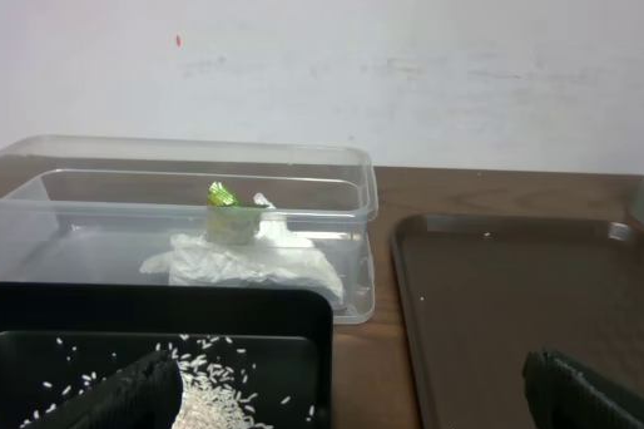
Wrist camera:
the black tray near (9, 317) lateral side relative to the gripper:
left
fingers to the brown tray near (520, 286) forward along the gripper's pointing direction:
25.2 centimetres
the black tray near (9, 317) distance along gripper axis:
17.1 centimetres
L/R of the brown tray near (520, 286) w.r.t. gripper:
right
